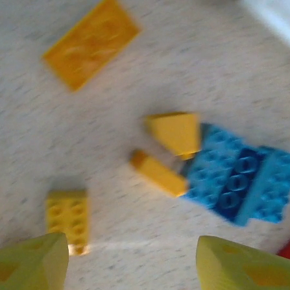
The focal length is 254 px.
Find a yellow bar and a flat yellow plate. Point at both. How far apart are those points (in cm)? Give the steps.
Yellow bar: pixel (158, 172), depth ≈ 18.3 cm
Flat yellow plate: pixel (91, 43), depth ≈ 16.8 cm
Gap across the image ≈ 9.9 cm
Depth gap = 18.3 − 16.8 = 1.5 cm
Distance = √(gap across the image² + depth gap²) = √(9.9² + 1.5²) = 10.0 cm
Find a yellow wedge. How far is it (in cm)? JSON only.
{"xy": [175, 133], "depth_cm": 17.9}
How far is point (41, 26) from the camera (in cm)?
17.9
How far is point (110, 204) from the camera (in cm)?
21.4
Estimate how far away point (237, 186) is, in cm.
20.7
